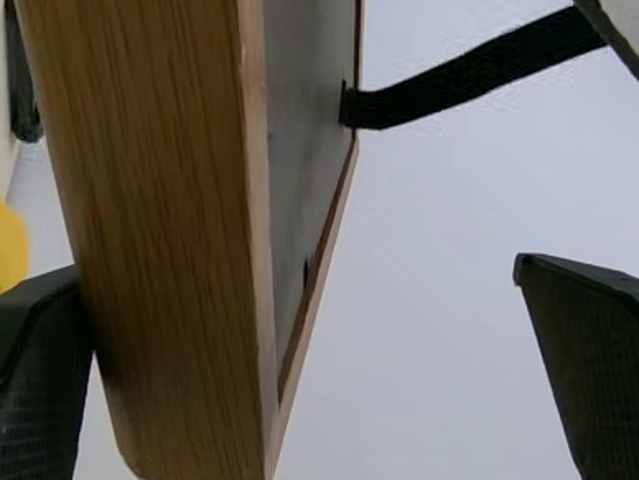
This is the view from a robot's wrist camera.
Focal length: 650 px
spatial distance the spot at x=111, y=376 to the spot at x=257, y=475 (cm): 2.8
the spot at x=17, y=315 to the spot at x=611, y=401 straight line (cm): 7.2
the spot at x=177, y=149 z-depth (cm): 7.2
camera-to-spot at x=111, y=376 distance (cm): 9.3
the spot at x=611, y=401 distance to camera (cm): 8.3
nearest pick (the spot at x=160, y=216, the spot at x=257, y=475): spot at x=160, y=216
